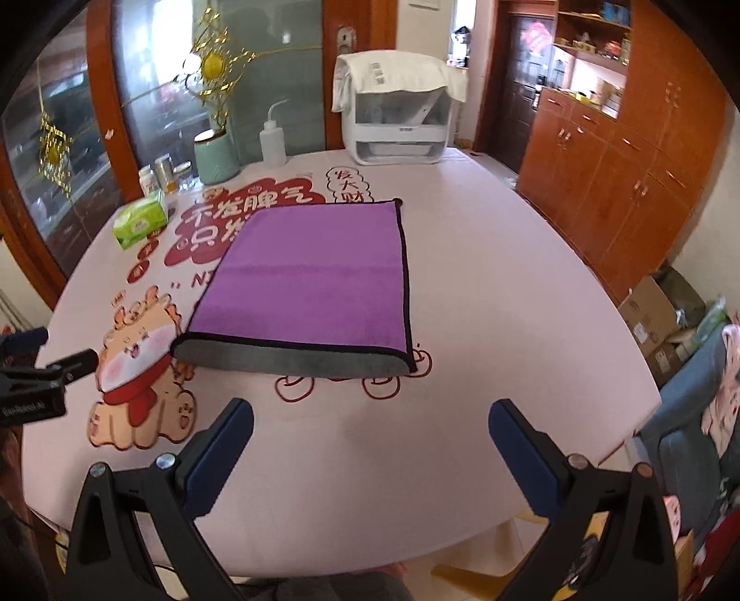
What's the distance from my viewpoint to the surface at <246, 214>? Tell me briefly. Maybe 49.8 centimeters.
closest to cam between the surface at <371, 374> and the surface at <373, 493>? Tell me briefly. That's the surface at <373, 493>.
need distance the surface at <373, 493> to the surface at <280, 149>
Tell me briefly. Around 75.3 centimeters, point to point.
Estimate the depth separation of the surface at <309, 167> relative to the surface at <452, 323>. Tell me briefly. The surface at <309, 167> is farther by 28.5 centimeters.
How much distance separates the camera from the surface at <382, 512>? Tell me briefly. The depth is 21.6 centimeters.
How much distance separates the camera from the surface at <280, 149>? Tell me briefly. 61.3 centimeters.
Judging from the image, how far is the surface at <382, 512> from the surface at <309, 167>? Tell me briefly. roughly 71.9 centimeters
